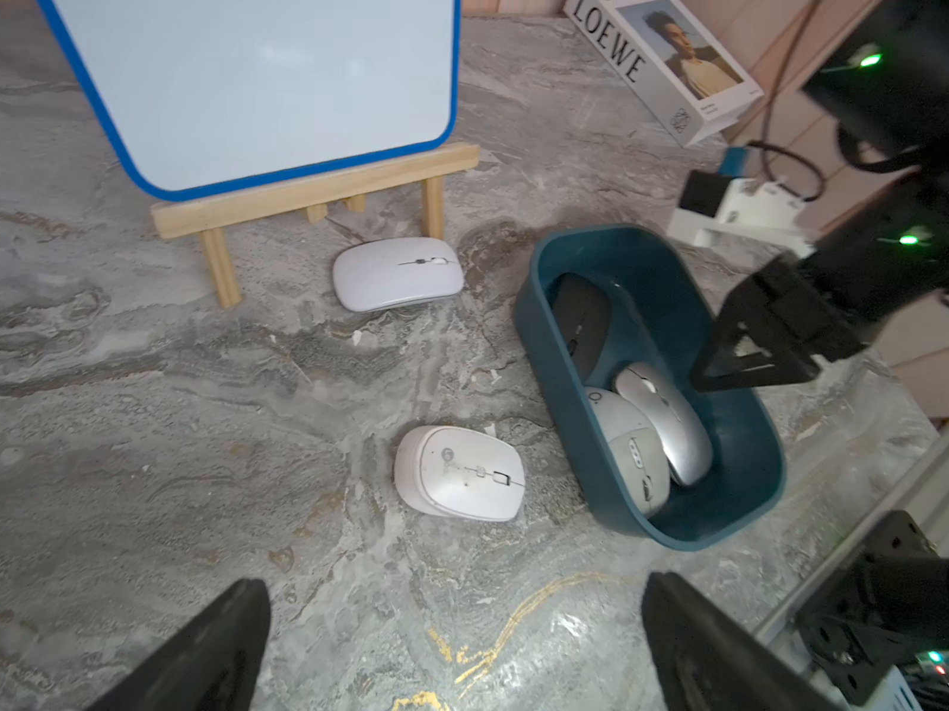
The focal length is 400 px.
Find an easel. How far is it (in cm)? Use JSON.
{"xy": [315, 191], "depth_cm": 25.6}
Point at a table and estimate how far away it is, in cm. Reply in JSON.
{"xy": [143, 431], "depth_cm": 25.6}
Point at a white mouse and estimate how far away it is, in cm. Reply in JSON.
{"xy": [462, 474], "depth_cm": 27.3}
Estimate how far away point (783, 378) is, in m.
0.248
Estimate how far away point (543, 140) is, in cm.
47.0
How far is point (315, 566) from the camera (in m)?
0.256
